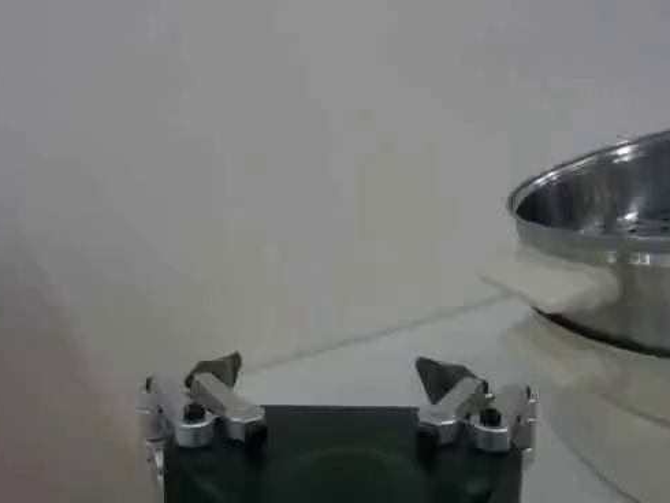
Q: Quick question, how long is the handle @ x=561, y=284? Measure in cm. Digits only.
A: 8.0
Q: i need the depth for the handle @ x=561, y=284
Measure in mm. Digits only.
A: 270
